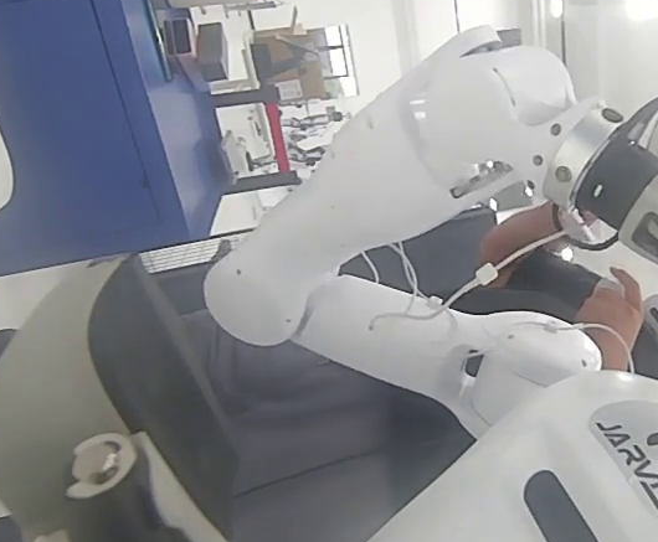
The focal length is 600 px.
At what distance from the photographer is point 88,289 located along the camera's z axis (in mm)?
102

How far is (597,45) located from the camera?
20.906 ft

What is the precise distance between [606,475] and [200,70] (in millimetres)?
956

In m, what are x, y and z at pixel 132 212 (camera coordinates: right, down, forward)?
(-0.249, -0.075, 0.844)

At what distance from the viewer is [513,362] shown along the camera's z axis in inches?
20.77

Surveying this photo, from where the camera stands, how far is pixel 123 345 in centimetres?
9.9

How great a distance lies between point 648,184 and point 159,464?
34.6 centimetres

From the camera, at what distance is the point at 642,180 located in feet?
1.131

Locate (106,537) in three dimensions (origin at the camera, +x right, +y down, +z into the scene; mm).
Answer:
(-26, 31, 76)

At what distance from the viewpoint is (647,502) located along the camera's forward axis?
0.887 ft

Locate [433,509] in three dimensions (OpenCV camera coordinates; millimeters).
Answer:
(64, 150, 365)

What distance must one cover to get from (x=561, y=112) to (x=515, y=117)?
0.031 meters

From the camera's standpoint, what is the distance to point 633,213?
1.114ft

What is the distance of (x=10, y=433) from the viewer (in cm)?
8.8

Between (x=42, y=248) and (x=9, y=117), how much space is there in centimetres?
16.4

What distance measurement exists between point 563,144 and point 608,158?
3.1cm

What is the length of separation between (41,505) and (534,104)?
0.379 metres

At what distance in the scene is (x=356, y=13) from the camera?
23.192 ft
